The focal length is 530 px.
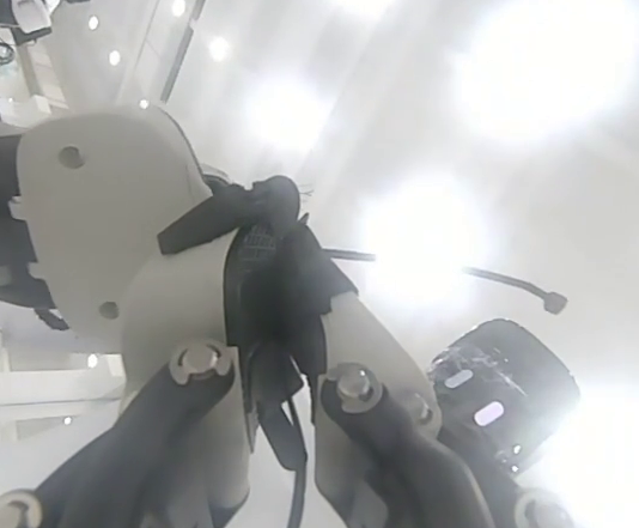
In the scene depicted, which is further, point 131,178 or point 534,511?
point 131,178

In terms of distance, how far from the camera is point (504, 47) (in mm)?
4005

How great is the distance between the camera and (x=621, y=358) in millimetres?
3641

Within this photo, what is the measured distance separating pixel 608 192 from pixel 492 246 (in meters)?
0.844

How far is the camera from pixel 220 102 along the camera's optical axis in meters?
5.842

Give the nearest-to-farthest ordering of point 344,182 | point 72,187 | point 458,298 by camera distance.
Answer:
point 72,187 → point 458,298 → point 344,182

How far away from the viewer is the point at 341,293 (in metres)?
0.122

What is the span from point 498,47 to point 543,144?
824 mm

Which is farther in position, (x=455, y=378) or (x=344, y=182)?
(x=344, y=182)

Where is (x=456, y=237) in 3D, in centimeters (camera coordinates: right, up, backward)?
(107.0, 21.7, -429.4)

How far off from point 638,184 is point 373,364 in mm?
3999

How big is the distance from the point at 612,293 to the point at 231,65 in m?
4.259

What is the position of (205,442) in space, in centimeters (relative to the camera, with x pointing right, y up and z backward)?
(-1.9, -2.9, -8.8)

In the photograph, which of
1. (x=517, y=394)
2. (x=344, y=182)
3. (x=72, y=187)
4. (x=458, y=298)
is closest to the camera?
(x=72, y=187)

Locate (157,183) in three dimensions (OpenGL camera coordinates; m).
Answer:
(-0.040, 0.020, -0.126)

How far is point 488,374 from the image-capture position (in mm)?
652

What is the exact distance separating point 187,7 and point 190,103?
108.5 centimetres

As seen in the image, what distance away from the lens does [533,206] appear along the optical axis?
3.925 m

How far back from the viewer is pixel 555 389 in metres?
0.624

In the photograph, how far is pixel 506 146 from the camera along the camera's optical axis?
13.230ft

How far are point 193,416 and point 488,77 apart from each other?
4.432m

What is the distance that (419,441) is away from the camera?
0.083 metres
